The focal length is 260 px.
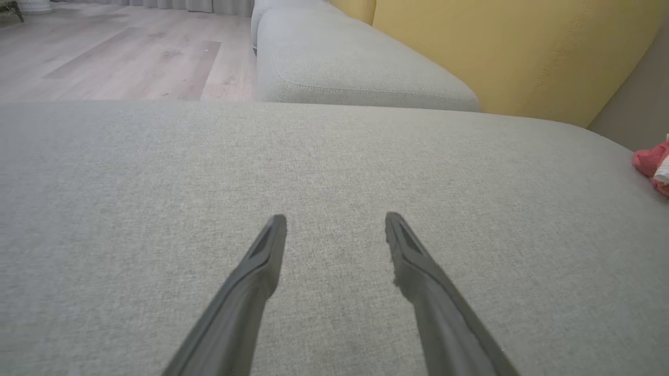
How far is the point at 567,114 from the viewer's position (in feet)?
2.109

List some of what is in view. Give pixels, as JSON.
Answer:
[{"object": "garment", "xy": [653, 164]}]

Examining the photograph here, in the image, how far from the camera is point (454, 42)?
809 millimetres

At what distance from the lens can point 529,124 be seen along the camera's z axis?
0.424m

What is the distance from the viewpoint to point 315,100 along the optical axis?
54.3 cm

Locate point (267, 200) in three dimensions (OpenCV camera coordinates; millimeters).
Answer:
(-49, 1, 188)

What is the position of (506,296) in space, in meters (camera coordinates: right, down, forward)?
(0.110, 0.062, 0.159)

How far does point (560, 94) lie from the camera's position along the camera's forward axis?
599mm

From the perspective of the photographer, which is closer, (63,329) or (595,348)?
(63,329)

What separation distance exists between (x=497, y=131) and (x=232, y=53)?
194.5 centimetres

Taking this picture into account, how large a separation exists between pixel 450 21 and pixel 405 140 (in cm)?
81.1

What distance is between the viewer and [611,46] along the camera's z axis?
0.532 metres

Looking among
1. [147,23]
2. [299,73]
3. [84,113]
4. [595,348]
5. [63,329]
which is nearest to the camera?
[63,329]

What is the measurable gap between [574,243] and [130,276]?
0.316m

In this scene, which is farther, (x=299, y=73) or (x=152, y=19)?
(x=152, y=19)

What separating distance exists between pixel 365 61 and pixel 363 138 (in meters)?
0.455

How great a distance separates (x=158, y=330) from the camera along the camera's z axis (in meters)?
0.118

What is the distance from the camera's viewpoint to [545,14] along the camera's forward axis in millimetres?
549
